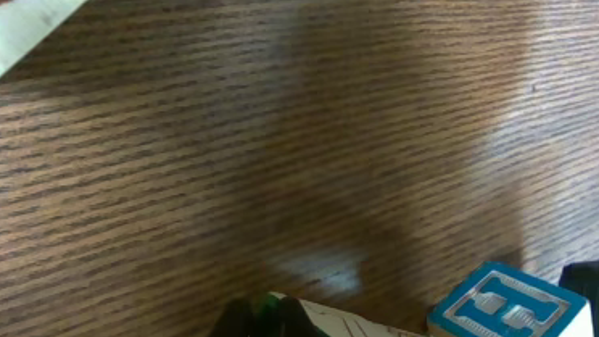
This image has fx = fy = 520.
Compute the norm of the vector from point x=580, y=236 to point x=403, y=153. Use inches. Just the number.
3.9

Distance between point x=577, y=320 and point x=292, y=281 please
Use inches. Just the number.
2.8

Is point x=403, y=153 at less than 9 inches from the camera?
Yes.

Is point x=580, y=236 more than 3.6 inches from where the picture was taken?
Yes.

